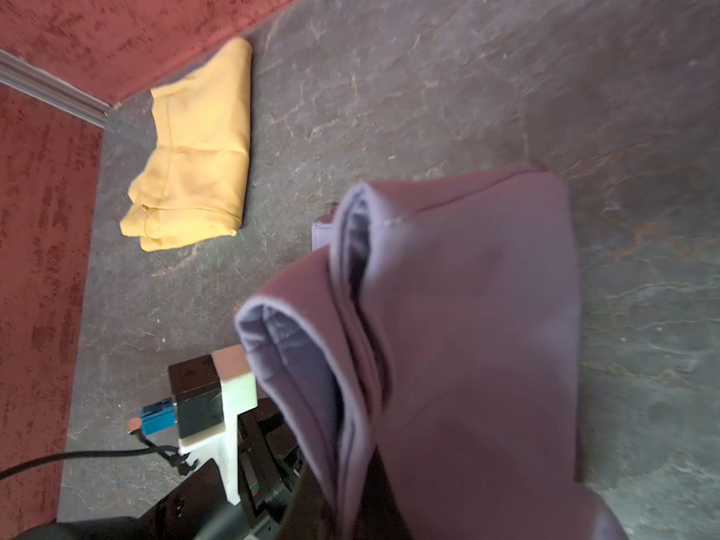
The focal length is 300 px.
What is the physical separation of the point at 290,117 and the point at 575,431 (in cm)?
36.8

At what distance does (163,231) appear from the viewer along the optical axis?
1.224 feet

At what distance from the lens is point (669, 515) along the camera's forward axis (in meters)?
0.192

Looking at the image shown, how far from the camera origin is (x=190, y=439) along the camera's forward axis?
16.8cm

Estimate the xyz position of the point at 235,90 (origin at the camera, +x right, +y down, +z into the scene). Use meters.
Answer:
(-0.151, -0.201, 0.348)

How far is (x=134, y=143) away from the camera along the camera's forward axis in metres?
0.493

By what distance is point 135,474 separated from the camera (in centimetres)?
40.1

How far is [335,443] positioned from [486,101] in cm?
26.9

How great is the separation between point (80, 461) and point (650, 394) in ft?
2.336

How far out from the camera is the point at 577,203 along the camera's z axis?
0.223 meters

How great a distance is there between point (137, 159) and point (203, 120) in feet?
0.701

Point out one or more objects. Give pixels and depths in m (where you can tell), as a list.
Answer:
- cloth [471, 327]
- folded mustard skirt [194, 158]: 0.374 m

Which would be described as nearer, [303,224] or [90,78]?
[303,224]

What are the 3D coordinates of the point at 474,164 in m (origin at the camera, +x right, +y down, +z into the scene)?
(0.092, -0.081, 0.254)

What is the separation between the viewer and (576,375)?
8.44 inches

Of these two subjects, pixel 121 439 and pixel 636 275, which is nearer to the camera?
pixel 636 275

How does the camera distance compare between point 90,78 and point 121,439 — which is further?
point 90,78

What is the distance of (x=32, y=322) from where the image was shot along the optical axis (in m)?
0.489
